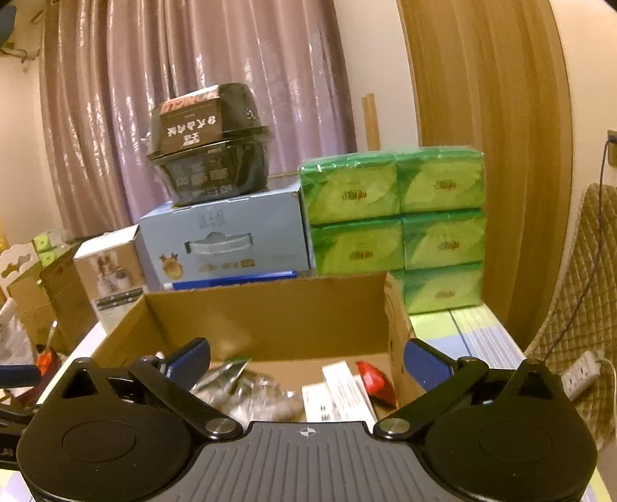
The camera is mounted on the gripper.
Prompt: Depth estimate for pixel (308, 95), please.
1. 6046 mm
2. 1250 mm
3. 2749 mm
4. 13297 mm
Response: 2

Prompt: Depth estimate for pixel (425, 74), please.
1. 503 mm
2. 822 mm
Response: 1

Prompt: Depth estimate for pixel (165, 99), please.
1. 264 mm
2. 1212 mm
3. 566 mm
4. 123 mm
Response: 2

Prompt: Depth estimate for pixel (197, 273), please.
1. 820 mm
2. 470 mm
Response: 2

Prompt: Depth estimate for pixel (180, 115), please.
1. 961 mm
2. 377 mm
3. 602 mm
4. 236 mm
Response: 2

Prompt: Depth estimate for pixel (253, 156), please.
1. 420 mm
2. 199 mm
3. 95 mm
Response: 1

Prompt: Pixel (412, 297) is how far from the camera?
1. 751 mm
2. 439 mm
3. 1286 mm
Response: 2

